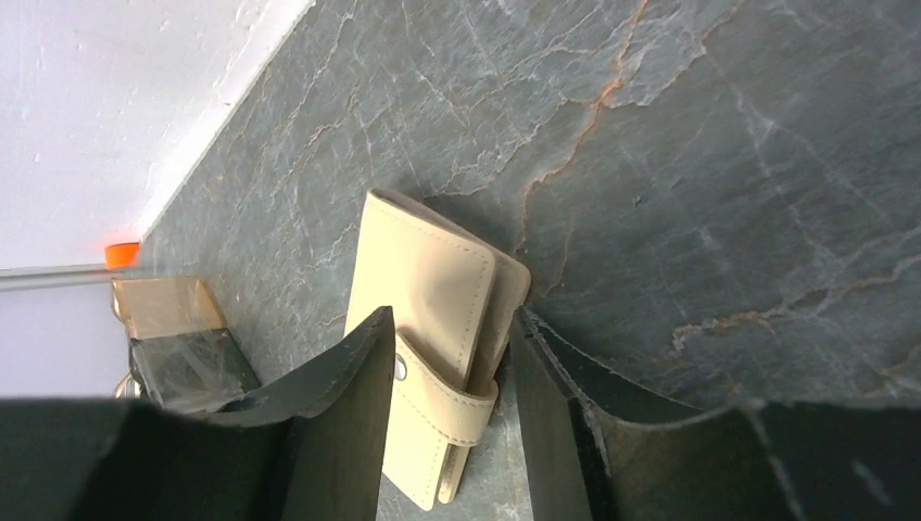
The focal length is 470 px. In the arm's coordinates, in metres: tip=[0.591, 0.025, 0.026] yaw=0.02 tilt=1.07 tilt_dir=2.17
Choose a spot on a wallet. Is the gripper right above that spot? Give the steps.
Wallet: pixel (452, 284)
Spot straight below the gripper: (457, 313)
Gap right in the picture ≈ -0.002 m
Gap up in the picture ≈ 0.010 m
Picture right, in the arm's axes = (cos(yaw), sin(yaw)) = (cos(0.02), sin(0.02)) = (1.000, 0.020)
Picture up, in the arm's axes = (-sin(yaw), cos(yaw)) = (-0.020, 1.000)
Move = gap right · picture right + gap up · picture up = -0.002 · (1.000, 0.020) + 0.010 · (-0.020, 1.000) = (-0.002, 0.010) m
Target = tip + move = (0.591, 0.025) + (-0.002, 0.010) = (0.589, 0.035) m
Length of the move = √((-0.002)² + 0.010²) = 0.010 m
Lined up (within 0.02 m)? 0.010 < 0.02, so yes
